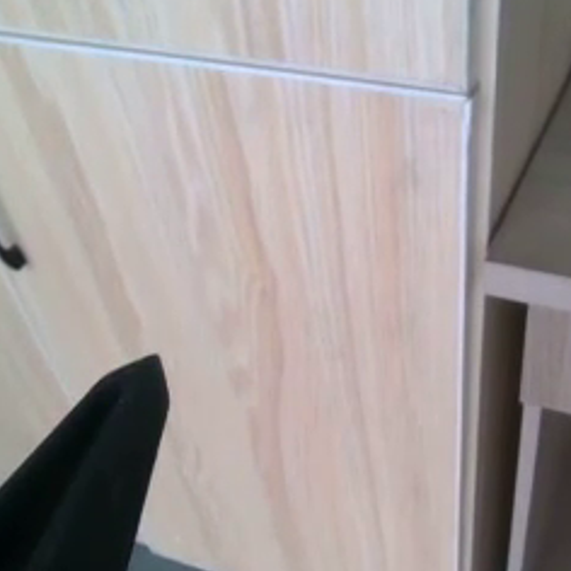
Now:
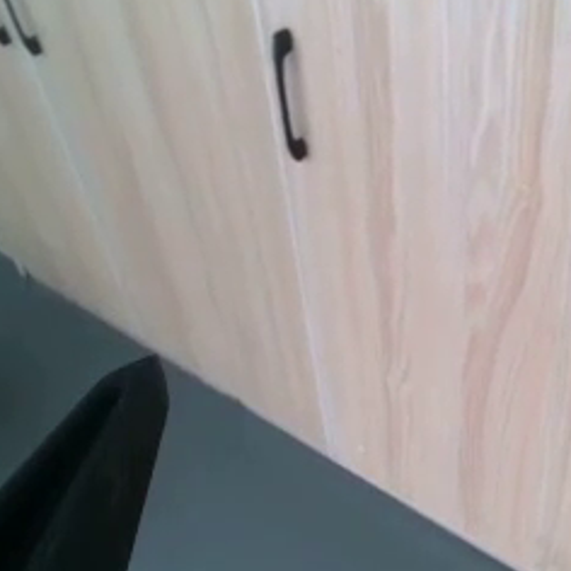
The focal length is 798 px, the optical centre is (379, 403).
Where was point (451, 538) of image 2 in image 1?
out of view
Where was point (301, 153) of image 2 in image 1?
[18, 261]
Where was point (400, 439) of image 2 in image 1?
[214, 524]
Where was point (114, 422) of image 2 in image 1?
on the gripper
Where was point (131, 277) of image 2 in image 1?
out of view
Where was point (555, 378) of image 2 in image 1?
[343, 447]
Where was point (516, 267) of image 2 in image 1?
[271, 347]
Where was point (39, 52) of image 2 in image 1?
out of view
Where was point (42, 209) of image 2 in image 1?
out of view
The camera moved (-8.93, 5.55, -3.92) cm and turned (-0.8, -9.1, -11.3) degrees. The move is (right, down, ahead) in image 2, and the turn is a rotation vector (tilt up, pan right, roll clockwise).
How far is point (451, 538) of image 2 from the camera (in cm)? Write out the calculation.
Match in image 1: out of view, so can't triangulate
Depth ≈ 108.9 cm
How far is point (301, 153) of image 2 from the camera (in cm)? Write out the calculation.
Match in image 1: (18, 261)
Lens distortion: small
Corrected for the turn = (18, 261) rotated by (0.8, 9.1, 11.3) degrees = (193, 205)
Shift in x = 193 - 301 = -108 px
Pixels from centre = 193 - 379 = -186 px
Depth = (focal length · move right - pixels from centre · move ahead) / shift = (798 · (-8.93) - (-186) · (-3.92)) / (-108) = (-7126.14 - 729.12) / (-108) = -7855.26 / (-108) = 72.7 cm
